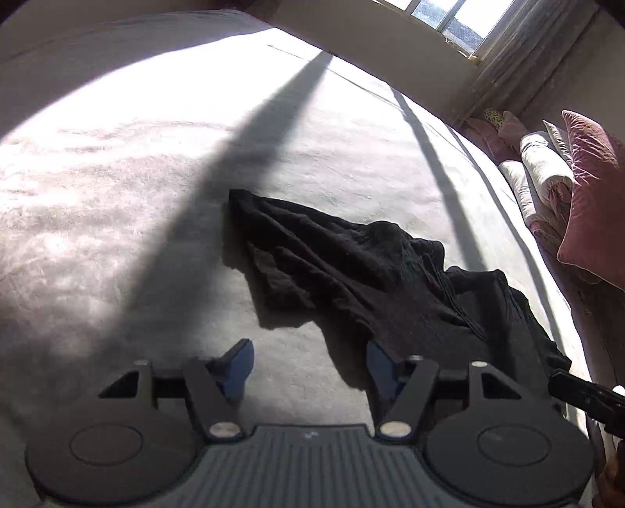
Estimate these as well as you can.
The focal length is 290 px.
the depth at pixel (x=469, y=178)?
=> 69.3 centimetres
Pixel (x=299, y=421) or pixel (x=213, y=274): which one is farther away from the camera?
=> pixel (x=213, y=274)
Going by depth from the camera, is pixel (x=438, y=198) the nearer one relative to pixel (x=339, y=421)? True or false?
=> false
